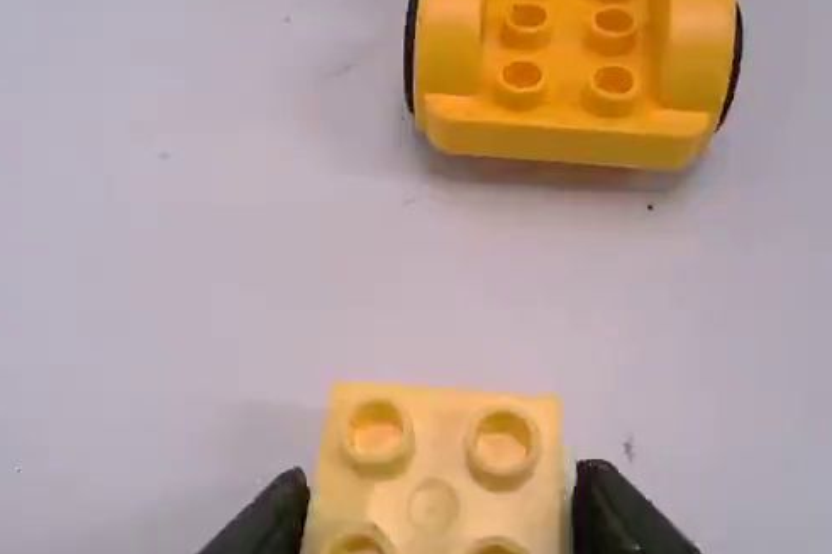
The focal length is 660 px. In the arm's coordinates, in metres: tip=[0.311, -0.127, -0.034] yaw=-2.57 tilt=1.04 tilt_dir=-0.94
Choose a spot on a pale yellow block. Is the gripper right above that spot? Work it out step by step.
Pale yellow block: at (431, 507)
Going straight down, the gripper lands at: (446, 502)
Gap right in the picture ≈ 0.000 m
Gap up in the picture ≈ -0.004 m
Picture right, in the arm's axes = (cos(yaw), sin(yaw)) = (cos(-2.57), sin(-2.57)) = (-0.841, -0.541)
Picture up, in the arm's axes = (-sin(yaw), cos(yaw)) = (0.541, -0.841)
Move = gap right × picture right + gap up × picture up = 0.000 × (-0.841, -0.541) + (-0.004) × (0.541, -0.841) = (-0.002, 0.003) m
Goal = tip + move = (0.311, -0.127) + (-0.002, 0.003) = (0.309, -0.124) m
Distance to move = √((-0.002)² + 0.003²) = 0.004 m
Lined up (within 0.02 m)? 0.004 < 0.02, so yes
